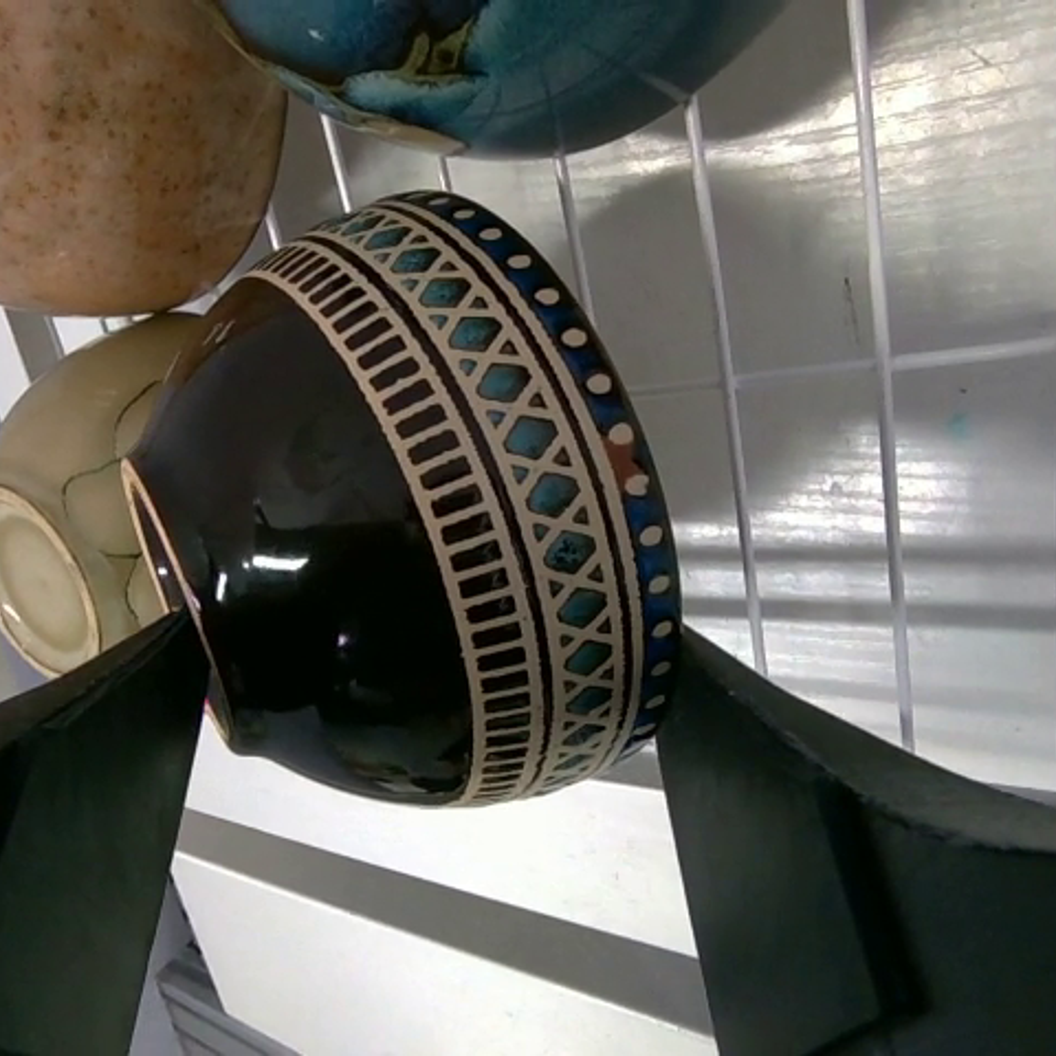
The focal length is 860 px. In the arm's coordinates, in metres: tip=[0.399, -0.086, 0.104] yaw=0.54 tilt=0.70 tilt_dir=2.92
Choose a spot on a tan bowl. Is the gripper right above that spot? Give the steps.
Tan bowl: pixel (69, 159)
Where the gripper would land: (435, 635)
Error right in the image ≈ -0.091 m
Error up in the image ≈ 0.076 m
Image right, in the arm's axes = (cos(yaw), sin(yaw)) = (cos(0.54), sin(0.54)) = (0.858, 0.514)
Image up, in the arm's axes = (-sin(yaw), cos(yaw)) = (-0.514, 0.858)
Move = error right · image right + error up · image up = -0.091 · (0.858, 0.514) + 0.076 · (-0.514, 0.858) = (-0.117, 0.018) m
Goal = tip + move = (0.399, -0.086) + (-0.117, 0.018) = (0.282, -0.068) m
Length of the move = √((-0.117)² + 0.018²) = 0.118 m
Lined up (within 0.02 m)? 0.118 ≥ 0.02, so no
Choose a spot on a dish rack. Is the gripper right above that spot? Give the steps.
Dish rack: pixel (876, 280)
Where the gripper would land: (435, 635)
Error right in the image ≈ 0.047 m
Error up in the image ≈ 0.053 m
Image right, in the arm's axes = (cos(yaw), sin(yaw)) = (cos(0.54), sin(0.54)) = (0.858, 0.514)
Image up, in the arm's axes = (-sin(yaw), cos(yaw)) = (-0.514, 0.858)
Move = error right · image right + error up · image up = 0.047 · (0.858, 0.514) + 0.053 · (-0.514, 0.858) = (0.013, 0.070) m
Goal = tip + move = (0.399, -0.086) + (0.013, 0.070) = (0.412, -0.016) m
Length of the move = √(0.013² + 0.070²) = 0.071 m
Lined up (within 0.02 m)? 0.071 ≥ 0.02, so no
